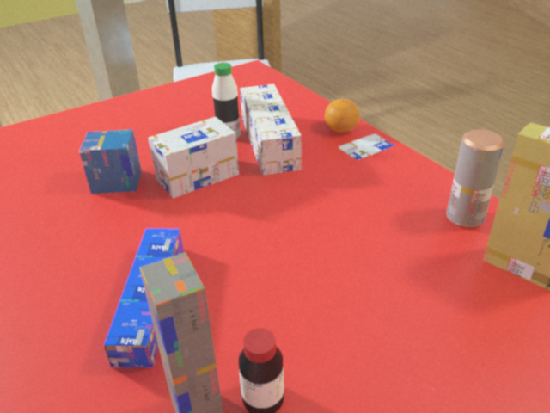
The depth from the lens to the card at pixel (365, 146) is 944 mm.
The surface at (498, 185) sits 2414 mm from the camera.
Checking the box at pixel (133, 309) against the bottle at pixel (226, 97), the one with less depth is the box.
